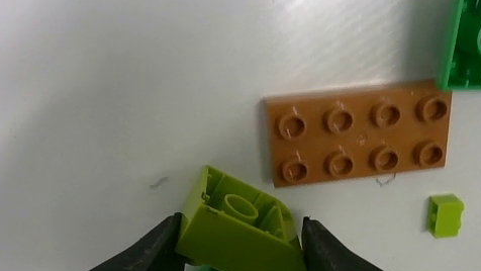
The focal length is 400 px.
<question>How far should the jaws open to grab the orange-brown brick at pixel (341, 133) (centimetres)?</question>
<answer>3.1 cm</answer>
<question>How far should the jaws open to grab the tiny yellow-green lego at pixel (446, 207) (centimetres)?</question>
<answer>1.2 cm</answer>
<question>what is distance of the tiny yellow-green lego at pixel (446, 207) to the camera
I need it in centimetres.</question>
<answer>15.5 cm</answer>
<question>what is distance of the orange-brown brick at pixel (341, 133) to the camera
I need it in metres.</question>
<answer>0.133 m</answer>
